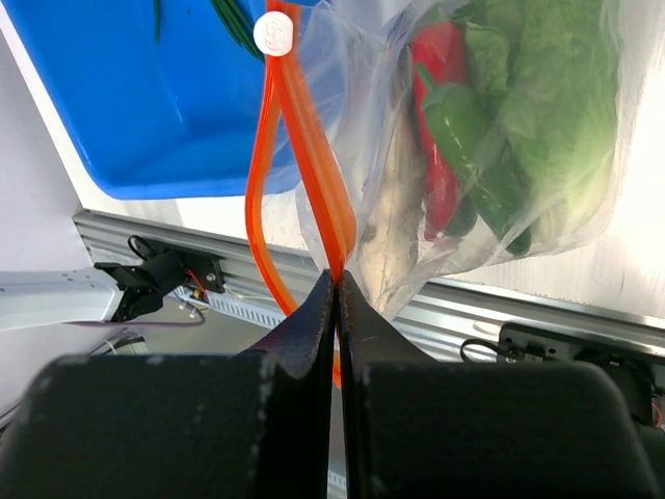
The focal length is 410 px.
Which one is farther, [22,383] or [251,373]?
[22,383]

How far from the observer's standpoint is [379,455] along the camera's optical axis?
36 millimetres

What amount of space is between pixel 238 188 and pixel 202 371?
1.115 ft

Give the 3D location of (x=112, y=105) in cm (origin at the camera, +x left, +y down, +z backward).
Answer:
(24.6, -13.6, -46.1)

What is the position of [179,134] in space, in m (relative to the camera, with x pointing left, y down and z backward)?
(0.195, -0.119, -0.522)

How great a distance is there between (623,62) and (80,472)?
365 millimetres

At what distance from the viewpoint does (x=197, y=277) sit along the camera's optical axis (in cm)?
66.5

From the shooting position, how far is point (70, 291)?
1.541 feet

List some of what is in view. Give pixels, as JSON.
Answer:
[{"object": "bag", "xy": [561, 125]}]

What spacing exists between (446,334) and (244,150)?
1.005 feet

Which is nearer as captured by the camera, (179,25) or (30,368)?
(179,25)

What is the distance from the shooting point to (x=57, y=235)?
811 millimetres

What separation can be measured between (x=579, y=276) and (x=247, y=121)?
1.244 feet

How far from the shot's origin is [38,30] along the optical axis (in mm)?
408

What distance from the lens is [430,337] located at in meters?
0.489

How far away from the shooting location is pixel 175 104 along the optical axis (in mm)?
516

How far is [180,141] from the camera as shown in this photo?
0.520m

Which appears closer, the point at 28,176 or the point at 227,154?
the point at 227,154
